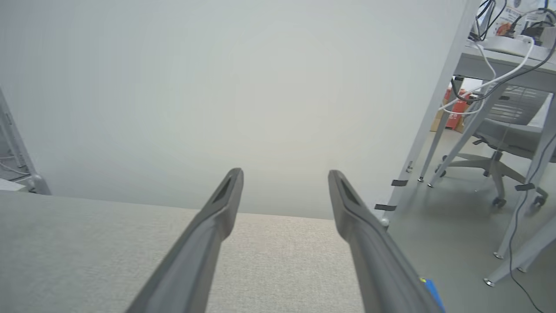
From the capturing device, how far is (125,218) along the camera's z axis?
40.7 cm

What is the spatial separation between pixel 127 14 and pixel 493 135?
188.2 centimetres

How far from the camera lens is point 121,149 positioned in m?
0.617

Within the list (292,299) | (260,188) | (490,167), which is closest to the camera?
(292,299)

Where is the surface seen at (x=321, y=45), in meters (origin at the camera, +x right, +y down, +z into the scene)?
(0.099, -0.248, 0.469)

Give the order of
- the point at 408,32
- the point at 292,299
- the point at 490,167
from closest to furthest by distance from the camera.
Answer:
the point at 292,299 → the point at 408,32 → the point at 490,167

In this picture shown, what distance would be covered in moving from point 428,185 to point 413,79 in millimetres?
1361

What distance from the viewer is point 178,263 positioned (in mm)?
61

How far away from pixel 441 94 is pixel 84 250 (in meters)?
0.795

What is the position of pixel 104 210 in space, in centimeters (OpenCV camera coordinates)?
(-35.3, 11.0, 42.3)

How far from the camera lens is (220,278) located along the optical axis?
12.31 inches

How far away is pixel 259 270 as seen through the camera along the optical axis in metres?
0.333

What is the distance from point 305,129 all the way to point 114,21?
1.696 ft

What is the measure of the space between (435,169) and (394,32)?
67.23 inches

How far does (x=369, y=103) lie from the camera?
1.710ft

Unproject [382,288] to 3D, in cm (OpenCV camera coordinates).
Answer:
(2.9, 3.6, 5.7)

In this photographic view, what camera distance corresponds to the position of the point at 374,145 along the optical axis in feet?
1.872

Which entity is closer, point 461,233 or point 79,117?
point 79,117

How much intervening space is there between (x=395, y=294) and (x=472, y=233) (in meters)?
1.488

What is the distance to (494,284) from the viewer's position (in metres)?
0.797

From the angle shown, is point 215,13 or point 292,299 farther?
point 215,13

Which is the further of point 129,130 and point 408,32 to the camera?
point 129,130

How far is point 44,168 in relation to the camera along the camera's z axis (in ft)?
2.202
